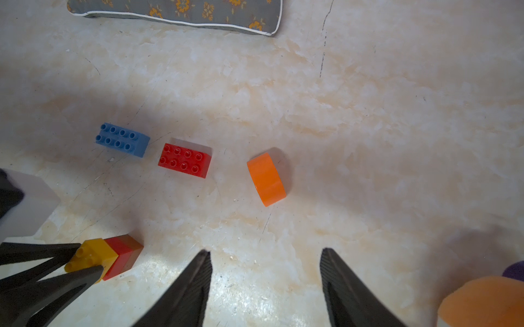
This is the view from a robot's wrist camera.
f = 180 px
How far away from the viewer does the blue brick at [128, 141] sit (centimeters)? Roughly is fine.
27 centimeters
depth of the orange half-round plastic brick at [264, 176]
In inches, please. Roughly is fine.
9 inches
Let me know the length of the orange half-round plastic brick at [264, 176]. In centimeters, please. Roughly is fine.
6 centimeters
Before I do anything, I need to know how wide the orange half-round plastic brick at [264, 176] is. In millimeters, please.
32 millimeters
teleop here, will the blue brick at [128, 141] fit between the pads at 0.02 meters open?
No
